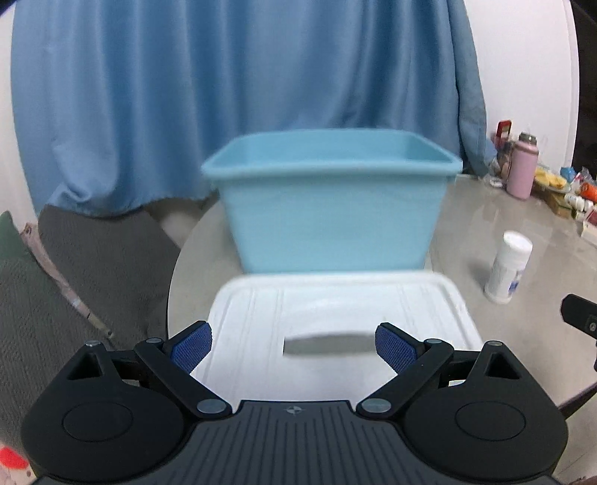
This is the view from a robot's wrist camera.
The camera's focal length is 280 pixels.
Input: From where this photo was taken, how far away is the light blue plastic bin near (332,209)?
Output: Around 32.2 centimeters
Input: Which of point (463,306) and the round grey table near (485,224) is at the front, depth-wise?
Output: Point (463,306)
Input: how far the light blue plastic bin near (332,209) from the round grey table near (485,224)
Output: Around 41.1 centimeters
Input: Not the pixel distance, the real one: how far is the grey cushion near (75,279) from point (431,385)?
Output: Around 72.5 centimeters
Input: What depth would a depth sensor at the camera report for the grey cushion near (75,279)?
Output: Around 51.6 centimeters
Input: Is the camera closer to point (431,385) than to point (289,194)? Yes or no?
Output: Yes
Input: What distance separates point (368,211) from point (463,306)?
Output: Around 17.2 centimeters
